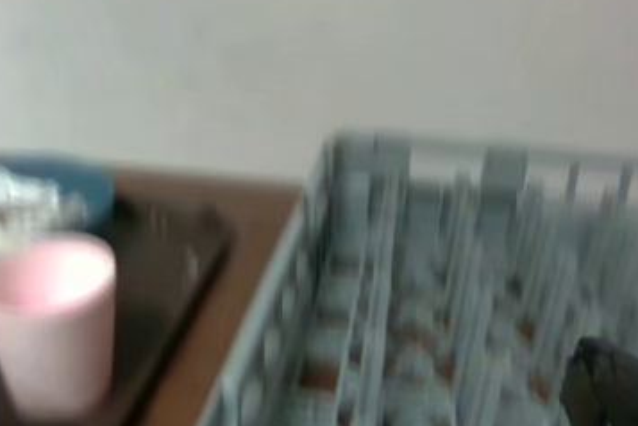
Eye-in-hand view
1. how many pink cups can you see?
There's one pink cup.
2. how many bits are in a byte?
8 bits
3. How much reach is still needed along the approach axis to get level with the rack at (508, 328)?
23.9 cm
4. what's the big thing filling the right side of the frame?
a plastic dish rack
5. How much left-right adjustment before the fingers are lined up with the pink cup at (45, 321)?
Left 11.3 cm
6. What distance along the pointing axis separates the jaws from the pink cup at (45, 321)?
16.3 cm
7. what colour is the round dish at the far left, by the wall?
blue
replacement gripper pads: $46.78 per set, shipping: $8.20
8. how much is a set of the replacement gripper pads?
A set of the pads is $46.78.
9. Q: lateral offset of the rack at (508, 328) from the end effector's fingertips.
Right 15.9 cm
